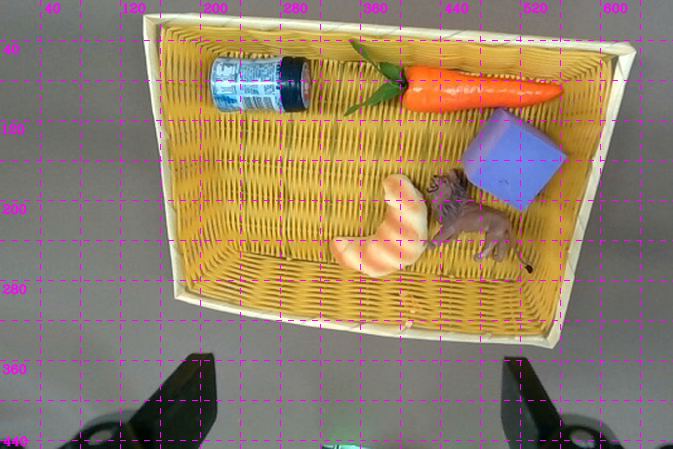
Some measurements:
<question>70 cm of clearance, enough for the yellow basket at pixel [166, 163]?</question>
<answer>yes</answer>
